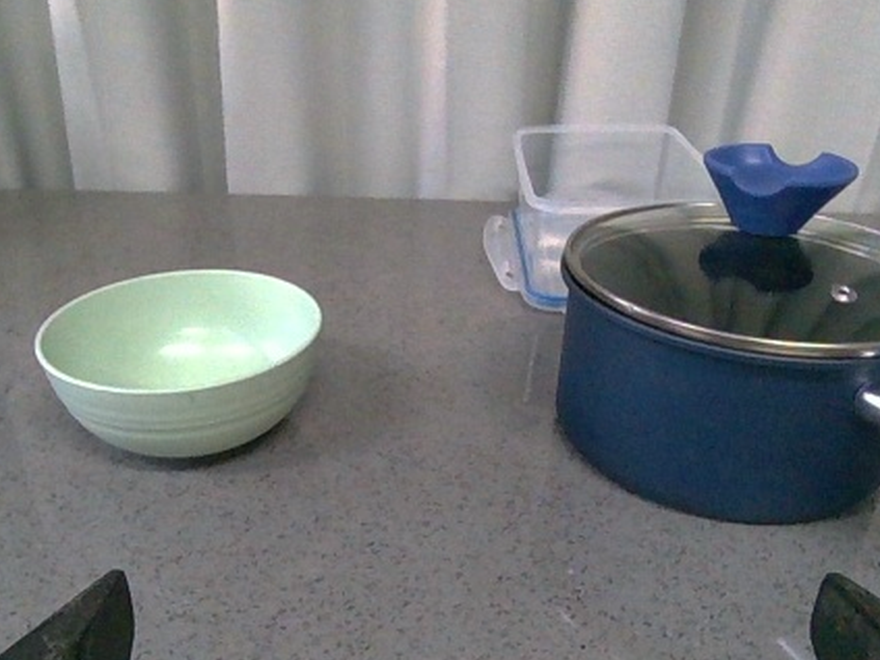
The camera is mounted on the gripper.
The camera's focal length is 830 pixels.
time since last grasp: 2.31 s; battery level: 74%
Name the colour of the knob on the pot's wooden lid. The knob is blue, but the pot's lid is glass with a metal rim, not wood.
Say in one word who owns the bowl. Unknown
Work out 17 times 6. It is 102.
whats the distance to the navy saucepan @ (x=741, y=409) from the gripper fingers Roughly 0.258 m.
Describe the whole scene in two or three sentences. A pale green bowl sits on the left of a grey speckled surface, and a dark blue pot with a glass lid and a blue knob stands on the right. Behind the pot is a clear plastic container with a blue-edged lid leaning against it. Light curtains hang in the background, and two dark gripper fingers show at the bottom corners.
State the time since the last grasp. The time since the last grasp is 2.31 s.
